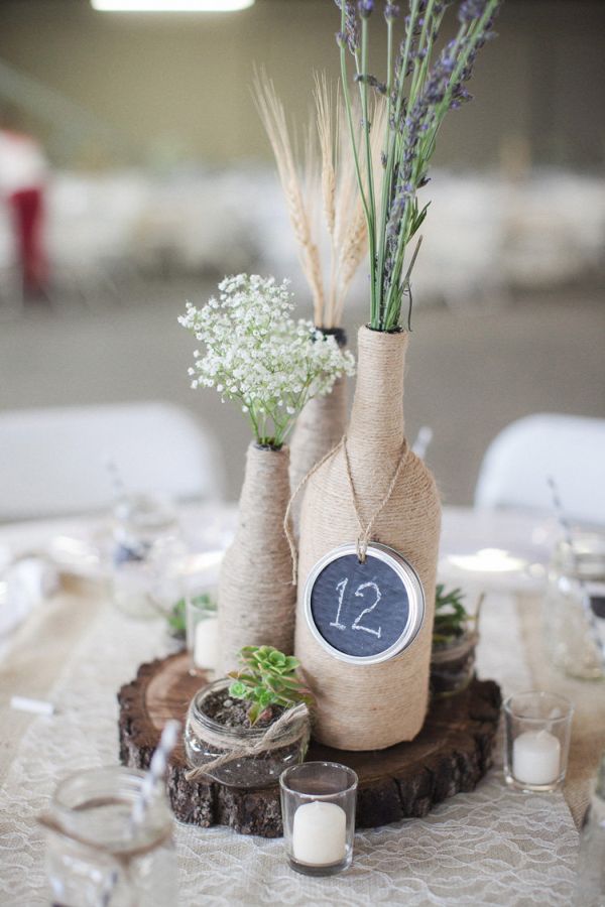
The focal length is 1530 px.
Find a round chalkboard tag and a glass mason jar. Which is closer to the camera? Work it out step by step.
Round chalkboard tag: pixel (364, 604), depth ≈ 102.2 cm
Glass mason jar: pixel (145, 554), depth ≈ 134.1 cm
Compare the depths: 102.2 < 134.1
Closer to the camera: round chalkboard tag
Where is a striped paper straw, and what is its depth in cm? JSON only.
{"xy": [155, 771], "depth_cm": 84.8}
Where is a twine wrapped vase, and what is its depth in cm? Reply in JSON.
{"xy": [398, 527], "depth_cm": 101.0}
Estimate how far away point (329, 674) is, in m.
1.038
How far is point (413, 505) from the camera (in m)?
1.013
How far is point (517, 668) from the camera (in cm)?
125.7
